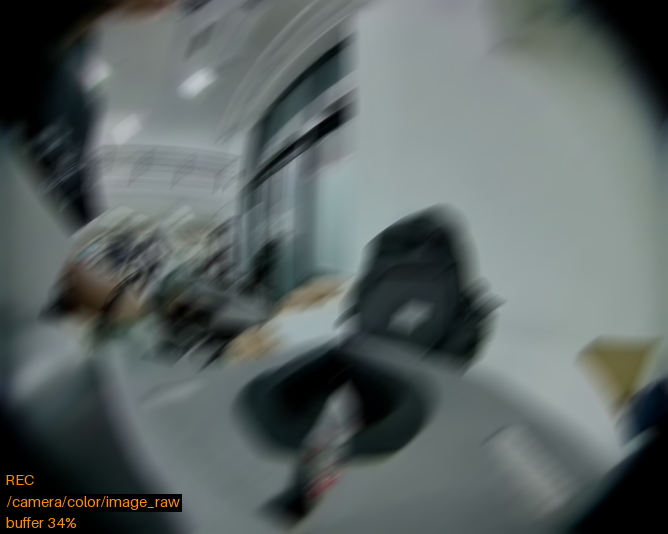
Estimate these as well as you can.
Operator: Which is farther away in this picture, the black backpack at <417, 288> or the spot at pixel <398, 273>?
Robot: spot at pixel <398, 273>
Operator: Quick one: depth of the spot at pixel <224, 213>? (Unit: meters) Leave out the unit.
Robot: 4.1
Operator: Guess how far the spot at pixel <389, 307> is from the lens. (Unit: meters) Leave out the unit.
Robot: 0.3
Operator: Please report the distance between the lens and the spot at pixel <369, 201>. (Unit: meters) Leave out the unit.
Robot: 0.9
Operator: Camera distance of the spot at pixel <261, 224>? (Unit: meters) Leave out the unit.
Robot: 2.7
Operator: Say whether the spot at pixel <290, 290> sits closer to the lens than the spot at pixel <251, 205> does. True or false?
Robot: True.
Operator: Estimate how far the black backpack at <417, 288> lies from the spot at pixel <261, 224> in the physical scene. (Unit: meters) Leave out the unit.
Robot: 2.9
